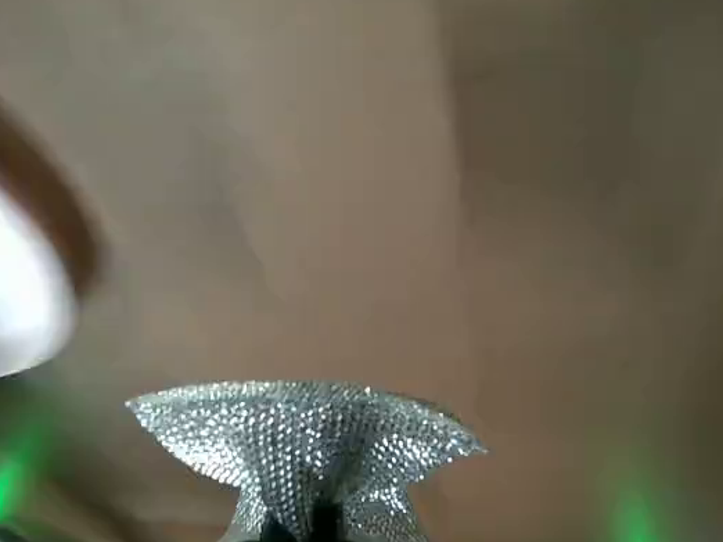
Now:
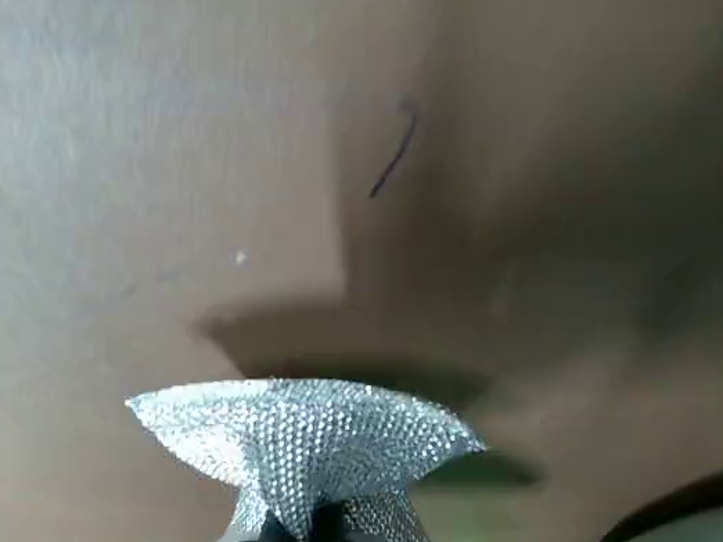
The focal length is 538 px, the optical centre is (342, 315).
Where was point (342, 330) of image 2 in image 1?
out of view
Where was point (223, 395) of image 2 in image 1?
moved
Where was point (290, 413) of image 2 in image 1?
moved
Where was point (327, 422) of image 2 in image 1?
moved
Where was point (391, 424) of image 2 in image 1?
moved
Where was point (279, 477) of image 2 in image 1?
moved
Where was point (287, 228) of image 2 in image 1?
out of view
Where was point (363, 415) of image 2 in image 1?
moved
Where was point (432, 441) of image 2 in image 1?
moved
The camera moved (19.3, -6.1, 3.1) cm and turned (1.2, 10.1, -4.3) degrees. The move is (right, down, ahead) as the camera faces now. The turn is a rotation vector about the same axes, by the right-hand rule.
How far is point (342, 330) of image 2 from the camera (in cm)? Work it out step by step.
In image 1: out of view, so can't triangulate
Depth by eye ≈ 13.4 cm
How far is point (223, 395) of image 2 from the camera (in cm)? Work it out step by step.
In image 1: it moved, so can't triangulate
Depth by eye ≈ 11.9 cm
